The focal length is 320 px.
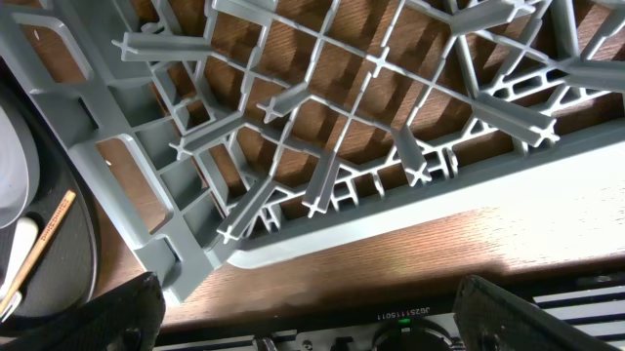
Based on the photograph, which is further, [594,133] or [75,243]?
[75,243]

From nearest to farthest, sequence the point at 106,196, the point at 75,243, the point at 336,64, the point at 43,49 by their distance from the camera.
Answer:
the point at 106,196
the point at 336,64
the point at 43,49
the point at 75,243

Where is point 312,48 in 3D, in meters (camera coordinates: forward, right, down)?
(0.224, 0.002, -0.090)

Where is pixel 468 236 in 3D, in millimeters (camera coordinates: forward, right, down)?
(250, 126, 49)

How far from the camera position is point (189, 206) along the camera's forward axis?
0.737ft

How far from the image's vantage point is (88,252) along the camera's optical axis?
1.089ft

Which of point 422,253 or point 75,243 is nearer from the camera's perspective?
point 422,253

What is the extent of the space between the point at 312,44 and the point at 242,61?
0.054 meters

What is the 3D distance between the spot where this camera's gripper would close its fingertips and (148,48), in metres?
0.158

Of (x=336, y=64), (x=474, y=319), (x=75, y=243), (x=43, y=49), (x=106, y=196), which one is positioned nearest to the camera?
(x=474, y=319)

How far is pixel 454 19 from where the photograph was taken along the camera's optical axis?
0.624 ft

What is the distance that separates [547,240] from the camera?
0.238m

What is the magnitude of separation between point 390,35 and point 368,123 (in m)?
0.060

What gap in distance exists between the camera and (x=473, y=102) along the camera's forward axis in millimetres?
202

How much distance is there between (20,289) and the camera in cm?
37.5

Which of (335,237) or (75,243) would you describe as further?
(75,243)

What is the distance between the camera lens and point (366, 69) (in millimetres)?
221

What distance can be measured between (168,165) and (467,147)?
213 mm

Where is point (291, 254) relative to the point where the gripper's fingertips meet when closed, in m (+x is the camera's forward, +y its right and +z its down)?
(0.161, -0.015, 0.030)

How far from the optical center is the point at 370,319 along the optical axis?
0.275 meters

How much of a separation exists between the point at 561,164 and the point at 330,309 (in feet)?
0.721

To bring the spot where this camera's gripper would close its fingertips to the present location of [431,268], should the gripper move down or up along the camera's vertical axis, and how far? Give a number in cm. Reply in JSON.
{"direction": "down", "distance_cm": 4.5}

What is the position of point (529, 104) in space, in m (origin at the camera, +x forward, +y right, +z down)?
(0.207, 0.145, -0.046)

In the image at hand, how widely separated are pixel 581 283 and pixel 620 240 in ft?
0.133

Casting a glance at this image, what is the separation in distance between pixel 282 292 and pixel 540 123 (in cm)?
25.2

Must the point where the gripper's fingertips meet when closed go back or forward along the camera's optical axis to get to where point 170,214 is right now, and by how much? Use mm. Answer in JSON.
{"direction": "forward", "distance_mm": 119}

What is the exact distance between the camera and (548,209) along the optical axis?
23.0 centimetres
